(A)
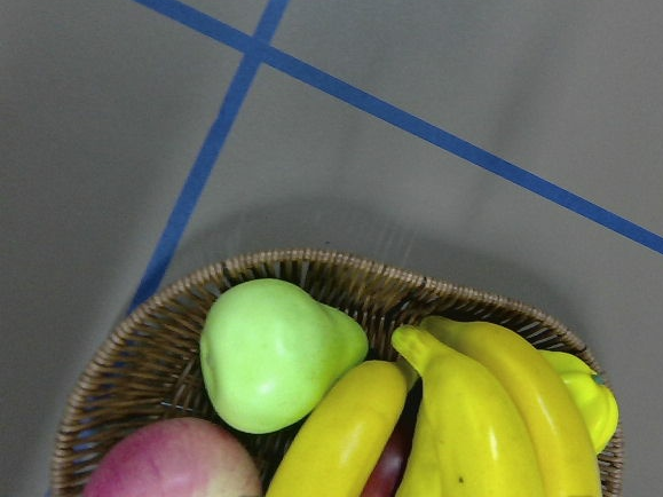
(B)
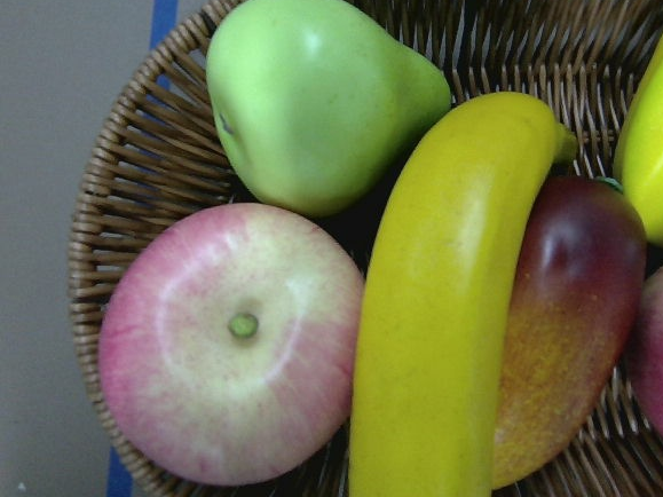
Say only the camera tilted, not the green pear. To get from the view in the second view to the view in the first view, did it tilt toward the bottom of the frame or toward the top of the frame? toward the top of the frame
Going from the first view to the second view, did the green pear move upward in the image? yes
